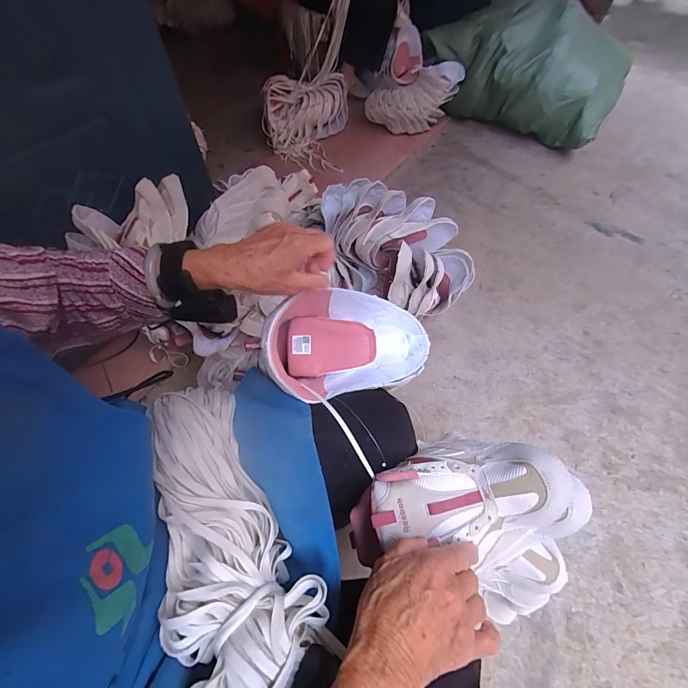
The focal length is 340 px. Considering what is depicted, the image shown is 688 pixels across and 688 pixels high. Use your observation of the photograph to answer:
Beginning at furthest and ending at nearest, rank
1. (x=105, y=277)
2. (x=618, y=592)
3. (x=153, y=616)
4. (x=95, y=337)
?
(x=618, y=592) → (x=95, y=337) → (x=105, y=277) → (x=153, y=616)

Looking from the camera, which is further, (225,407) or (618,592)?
(618,592)

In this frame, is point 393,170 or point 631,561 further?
point 393,170

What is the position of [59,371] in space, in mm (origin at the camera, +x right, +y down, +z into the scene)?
(-198, 19, 236)

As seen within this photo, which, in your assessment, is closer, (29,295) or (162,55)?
(29,295)

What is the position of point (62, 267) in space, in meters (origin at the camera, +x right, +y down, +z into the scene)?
(-0.266, -0.072, 0.321)

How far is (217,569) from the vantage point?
0.297 m

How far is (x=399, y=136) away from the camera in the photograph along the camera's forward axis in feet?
5.166

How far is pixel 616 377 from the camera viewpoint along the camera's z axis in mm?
936

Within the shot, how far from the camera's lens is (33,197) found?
636 millimetres

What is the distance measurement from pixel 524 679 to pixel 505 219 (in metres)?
1.299

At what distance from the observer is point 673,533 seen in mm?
734

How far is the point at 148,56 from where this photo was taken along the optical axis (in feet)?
2.223

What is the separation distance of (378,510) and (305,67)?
6.654 ft

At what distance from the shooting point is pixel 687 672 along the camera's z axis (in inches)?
23.97

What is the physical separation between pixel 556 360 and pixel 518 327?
5.43 inches

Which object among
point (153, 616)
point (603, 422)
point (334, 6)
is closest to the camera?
point (153, 616)

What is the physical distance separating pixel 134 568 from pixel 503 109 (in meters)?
1.971

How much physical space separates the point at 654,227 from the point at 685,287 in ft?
0.988

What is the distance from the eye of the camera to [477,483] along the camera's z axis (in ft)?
1.135

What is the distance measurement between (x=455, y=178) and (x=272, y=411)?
1.388 m

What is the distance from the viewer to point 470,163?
1.479 m

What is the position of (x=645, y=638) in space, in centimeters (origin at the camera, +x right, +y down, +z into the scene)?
(55.9, 54.8, 63.1)
